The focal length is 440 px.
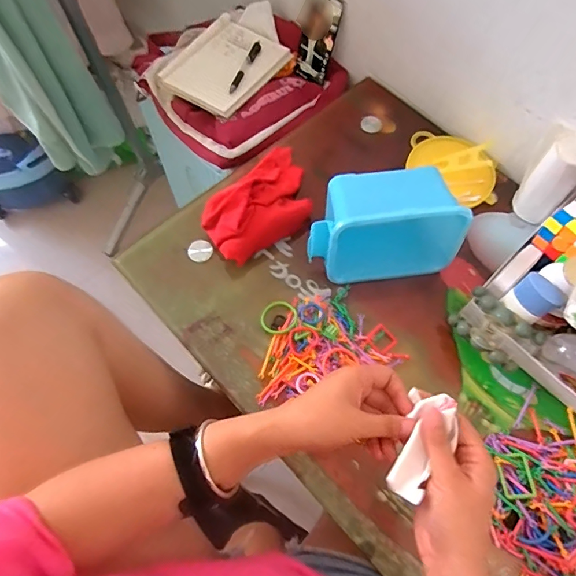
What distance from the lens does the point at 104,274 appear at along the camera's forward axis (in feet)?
4.588

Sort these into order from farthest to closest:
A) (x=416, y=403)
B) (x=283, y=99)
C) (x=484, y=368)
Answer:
(x=283, y=99) > (x=484, y=368) > (x=416, y=403)

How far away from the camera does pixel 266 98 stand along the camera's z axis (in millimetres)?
759

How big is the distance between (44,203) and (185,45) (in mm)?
894

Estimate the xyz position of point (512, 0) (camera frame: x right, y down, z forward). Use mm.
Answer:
(280, -358, 548)

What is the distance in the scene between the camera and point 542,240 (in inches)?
20.83

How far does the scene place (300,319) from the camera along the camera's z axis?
1.876ft

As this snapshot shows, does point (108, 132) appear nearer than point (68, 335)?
No

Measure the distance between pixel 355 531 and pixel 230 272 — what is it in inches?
14.28

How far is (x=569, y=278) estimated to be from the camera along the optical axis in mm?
464

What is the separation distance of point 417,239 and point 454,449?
0.864 ft

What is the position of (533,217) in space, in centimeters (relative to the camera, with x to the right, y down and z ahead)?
(34.2, -9.9, 61.3)

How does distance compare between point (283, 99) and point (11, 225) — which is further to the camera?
point (11, 225)

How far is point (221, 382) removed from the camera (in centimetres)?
56.3

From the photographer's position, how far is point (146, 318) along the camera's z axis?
1.465 metres

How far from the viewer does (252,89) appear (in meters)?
0.756

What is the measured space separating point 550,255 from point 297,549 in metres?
0.457

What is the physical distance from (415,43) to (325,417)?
1.975 feet

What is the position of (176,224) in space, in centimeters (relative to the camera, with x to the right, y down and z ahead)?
(-16.3, -9.3, 64.3)

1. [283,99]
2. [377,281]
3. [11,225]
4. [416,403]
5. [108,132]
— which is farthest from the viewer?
[11,225]

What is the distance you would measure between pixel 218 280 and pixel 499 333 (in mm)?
359

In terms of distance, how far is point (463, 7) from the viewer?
60.1 centimetres

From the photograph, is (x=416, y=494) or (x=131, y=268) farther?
(x=131, y=268)
